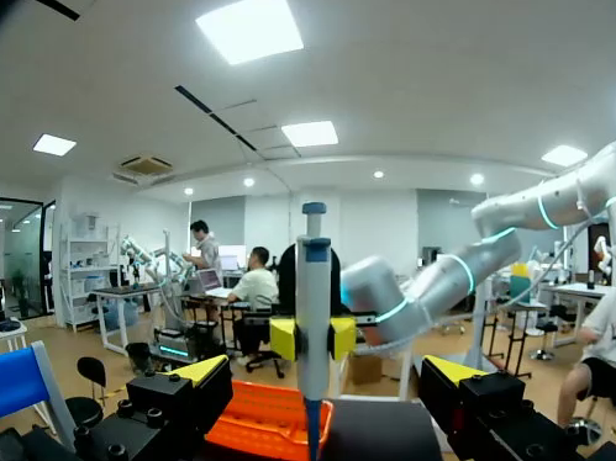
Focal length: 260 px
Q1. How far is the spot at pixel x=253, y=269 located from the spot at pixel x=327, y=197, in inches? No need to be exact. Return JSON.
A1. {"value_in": 125}

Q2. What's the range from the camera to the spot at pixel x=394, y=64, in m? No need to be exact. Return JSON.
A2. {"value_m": 1.73}

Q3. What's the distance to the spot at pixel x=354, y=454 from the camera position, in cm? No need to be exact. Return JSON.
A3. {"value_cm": 35}

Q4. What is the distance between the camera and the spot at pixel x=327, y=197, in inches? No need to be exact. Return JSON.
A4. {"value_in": 211}

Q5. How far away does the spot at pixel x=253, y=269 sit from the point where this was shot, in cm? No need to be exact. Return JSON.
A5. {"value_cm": 250}

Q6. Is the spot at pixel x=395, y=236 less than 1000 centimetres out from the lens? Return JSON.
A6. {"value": true}

